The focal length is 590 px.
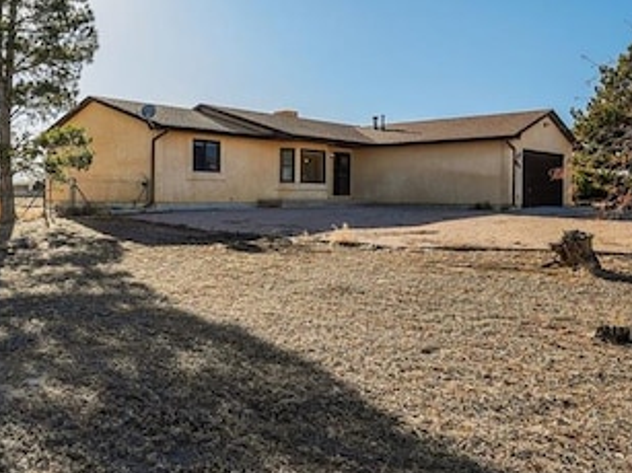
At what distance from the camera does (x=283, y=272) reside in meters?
8.42

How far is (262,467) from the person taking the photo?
2801 mm

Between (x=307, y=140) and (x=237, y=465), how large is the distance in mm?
20085

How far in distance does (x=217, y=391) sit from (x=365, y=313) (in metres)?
2.61

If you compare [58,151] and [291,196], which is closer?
[58,151]

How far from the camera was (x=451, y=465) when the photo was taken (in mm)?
3054

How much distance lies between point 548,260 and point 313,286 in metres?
4.34

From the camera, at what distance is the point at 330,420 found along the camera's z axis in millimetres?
3470

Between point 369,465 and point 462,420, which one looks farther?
point 462,420

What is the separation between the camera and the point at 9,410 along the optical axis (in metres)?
3.07

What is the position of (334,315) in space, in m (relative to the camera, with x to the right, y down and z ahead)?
(0.12, 0.75, 5.96)

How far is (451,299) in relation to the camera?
6.92 meters

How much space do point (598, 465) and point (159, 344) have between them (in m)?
2.89

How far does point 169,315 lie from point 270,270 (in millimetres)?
3008

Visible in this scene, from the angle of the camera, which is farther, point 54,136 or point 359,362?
point 54,136

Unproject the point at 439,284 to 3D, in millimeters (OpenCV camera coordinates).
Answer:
(1395, 562, 7747)

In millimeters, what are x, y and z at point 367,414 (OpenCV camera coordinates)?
(252, 1010, 3604)

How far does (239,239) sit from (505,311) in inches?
259

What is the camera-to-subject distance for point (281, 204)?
21.8 metres

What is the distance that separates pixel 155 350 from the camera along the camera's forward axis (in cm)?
445

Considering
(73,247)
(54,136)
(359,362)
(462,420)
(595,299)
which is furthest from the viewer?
(54,136)

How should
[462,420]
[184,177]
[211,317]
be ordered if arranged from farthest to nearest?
[184,177] > [211,317] > [462,420]

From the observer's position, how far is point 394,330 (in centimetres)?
552
